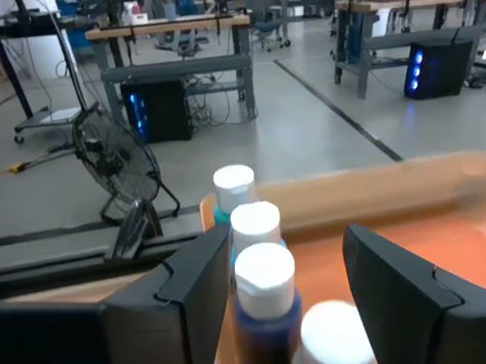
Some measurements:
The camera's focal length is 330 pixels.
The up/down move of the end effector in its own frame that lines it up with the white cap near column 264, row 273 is 2.9 centimetres down.
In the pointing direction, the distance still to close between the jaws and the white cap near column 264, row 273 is 2.4 centimetres.
